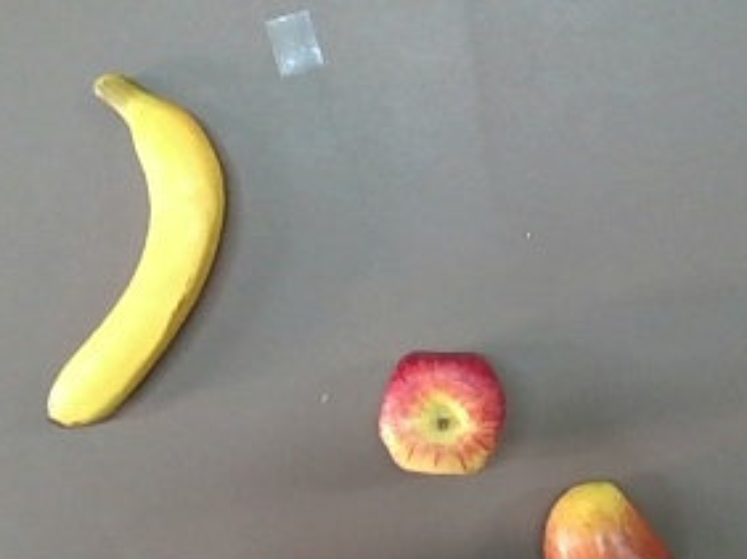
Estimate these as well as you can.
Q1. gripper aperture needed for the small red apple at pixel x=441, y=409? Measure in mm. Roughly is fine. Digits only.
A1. 63

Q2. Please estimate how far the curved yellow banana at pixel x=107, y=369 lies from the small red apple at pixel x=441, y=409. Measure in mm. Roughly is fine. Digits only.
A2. 179

